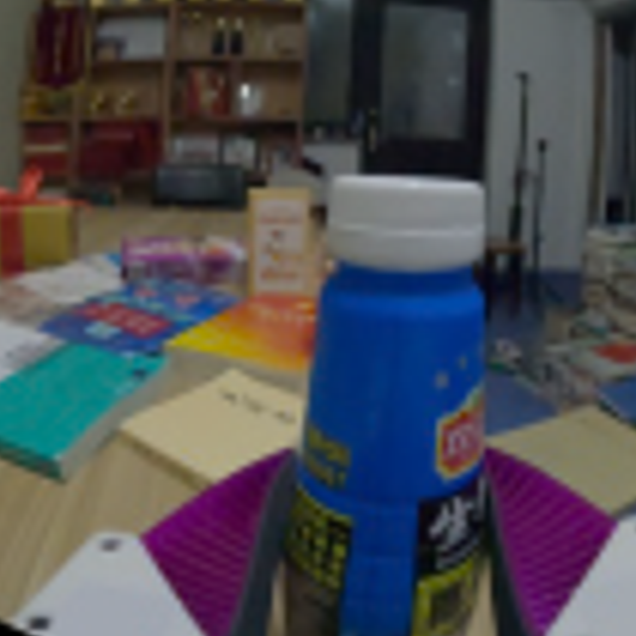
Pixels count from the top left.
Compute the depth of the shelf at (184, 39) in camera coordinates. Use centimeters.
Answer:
Depth: 287.3 centimeters.
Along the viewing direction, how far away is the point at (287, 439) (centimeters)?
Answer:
Its depth is about 37.7 centimeters.
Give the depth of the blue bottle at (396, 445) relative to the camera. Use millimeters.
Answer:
Roughly 109 millimeters.
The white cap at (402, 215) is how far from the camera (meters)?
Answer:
Its depth is about 0.107 meters.
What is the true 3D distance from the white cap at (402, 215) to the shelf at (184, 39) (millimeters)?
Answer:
They're about 3345 millimeters apart.
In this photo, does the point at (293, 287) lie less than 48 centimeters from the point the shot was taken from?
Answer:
No.
